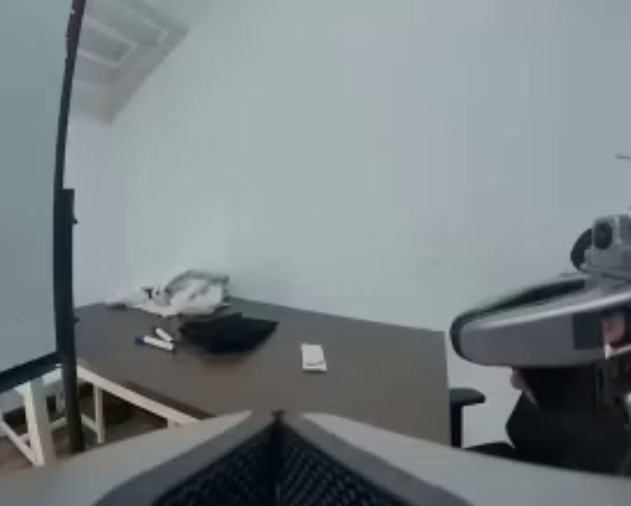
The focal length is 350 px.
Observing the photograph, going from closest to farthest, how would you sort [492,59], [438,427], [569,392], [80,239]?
[569,392] < [438,427] < [492,59] < [80,239]

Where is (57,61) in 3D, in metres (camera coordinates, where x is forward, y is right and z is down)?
(0.479, -0.455, -0.346)

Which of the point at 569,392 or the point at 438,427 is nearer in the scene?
the point at 569,392

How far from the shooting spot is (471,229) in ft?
3.873

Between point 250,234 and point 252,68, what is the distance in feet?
2.377

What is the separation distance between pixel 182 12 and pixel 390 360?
1.854 m

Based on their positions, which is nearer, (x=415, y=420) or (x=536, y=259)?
(x=415, y=420)

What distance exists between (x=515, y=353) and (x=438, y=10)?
1.412 m

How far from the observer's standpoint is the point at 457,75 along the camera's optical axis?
1.151 meters

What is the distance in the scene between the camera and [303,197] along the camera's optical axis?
1.356 metres

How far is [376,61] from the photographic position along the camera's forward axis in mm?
1234

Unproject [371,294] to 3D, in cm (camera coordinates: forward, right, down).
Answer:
(129.8, 20.7, 15.5)

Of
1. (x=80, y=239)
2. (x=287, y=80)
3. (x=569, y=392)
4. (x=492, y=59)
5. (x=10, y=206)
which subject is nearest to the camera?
(x=569, y=392)

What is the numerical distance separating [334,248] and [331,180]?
0.256 meters

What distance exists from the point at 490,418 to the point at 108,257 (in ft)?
6.451

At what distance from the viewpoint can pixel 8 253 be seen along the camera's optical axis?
1.441 ft

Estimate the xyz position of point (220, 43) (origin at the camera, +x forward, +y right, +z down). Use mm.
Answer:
(1442, -425, -982)

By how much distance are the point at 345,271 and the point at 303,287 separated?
18.1cm

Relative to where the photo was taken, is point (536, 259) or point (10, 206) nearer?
point (10, 206)

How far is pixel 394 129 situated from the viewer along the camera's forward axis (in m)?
1.234

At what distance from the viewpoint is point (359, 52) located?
1249mm

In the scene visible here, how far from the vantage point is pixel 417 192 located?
122.7 cm

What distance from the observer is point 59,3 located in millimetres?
448
